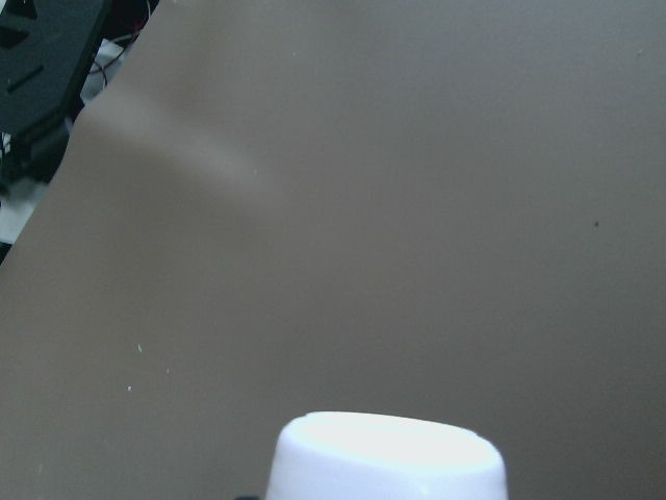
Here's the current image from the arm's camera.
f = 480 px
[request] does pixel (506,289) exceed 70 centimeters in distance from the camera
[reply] no
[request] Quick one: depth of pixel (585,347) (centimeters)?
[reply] 34.8 centimeters
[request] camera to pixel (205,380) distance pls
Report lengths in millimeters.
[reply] 426 millimeters
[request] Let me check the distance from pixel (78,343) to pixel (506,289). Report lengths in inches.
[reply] 15.7 inches
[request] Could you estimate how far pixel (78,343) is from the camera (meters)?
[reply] 0.472 meters
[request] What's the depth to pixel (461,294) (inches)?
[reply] 15.0 inches
